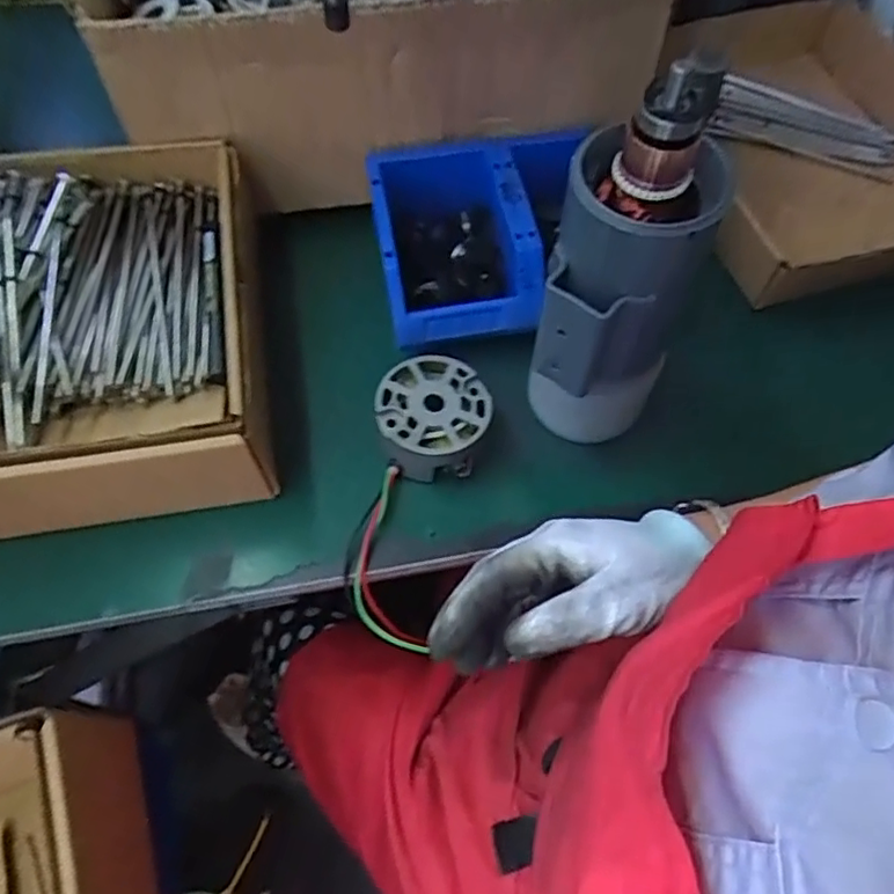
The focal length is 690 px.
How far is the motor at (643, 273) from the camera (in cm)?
40.1
